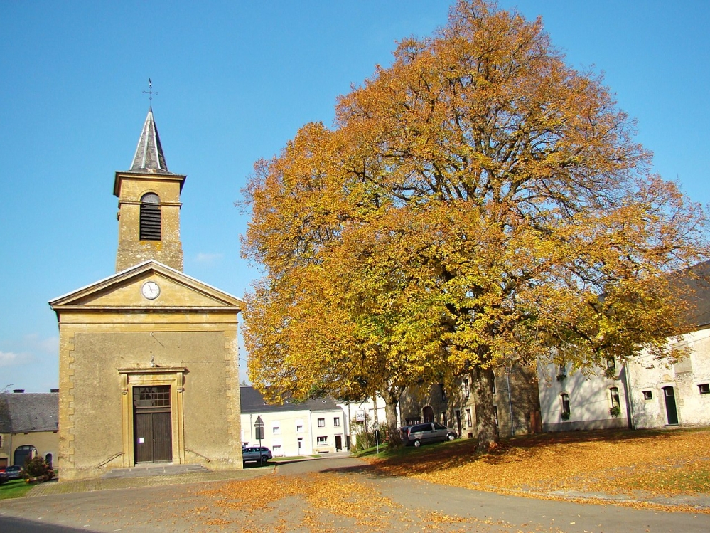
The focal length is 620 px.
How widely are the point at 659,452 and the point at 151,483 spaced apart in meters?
17.1

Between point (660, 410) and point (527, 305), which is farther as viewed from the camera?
point (660, 410)

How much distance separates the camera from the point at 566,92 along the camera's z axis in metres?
19.3

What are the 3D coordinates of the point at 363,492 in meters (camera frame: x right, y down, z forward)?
(0.22, 5.70, 15.72)

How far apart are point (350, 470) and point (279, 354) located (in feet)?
21.8

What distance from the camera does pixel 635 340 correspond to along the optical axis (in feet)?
58.1

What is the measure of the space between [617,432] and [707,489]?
13.8m

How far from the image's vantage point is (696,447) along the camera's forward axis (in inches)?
709

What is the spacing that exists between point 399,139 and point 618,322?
861cm

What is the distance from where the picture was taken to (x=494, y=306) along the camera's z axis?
17.5m

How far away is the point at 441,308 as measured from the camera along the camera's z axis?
1672cm

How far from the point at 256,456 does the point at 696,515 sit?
30.8 meters

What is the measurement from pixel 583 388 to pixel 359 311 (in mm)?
20022

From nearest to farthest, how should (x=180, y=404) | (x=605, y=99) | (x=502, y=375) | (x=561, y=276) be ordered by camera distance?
(x=561, y=276)
(x=605, y=99)
(x=180, y=404)
(x=502, y=375)

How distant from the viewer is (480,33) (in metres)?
20.5

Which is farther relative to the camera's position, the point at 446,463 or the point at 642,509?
the point at 446,463

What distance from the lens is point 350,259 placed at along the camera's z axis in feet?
58.6

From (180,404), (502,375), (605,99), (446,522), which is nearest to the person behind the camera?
(446,522)

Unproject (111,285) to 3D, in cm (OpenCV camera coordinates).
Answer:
(-1044, 82, 2673)

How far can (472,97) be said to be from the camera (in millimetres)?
19710

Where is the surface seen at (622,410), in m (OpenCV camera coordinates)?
(12.95, 6.99, 30.21)

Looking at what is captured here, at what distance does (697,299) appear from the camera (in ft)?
88.4

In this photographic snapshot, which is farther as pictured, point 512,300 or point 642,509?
point 512,300
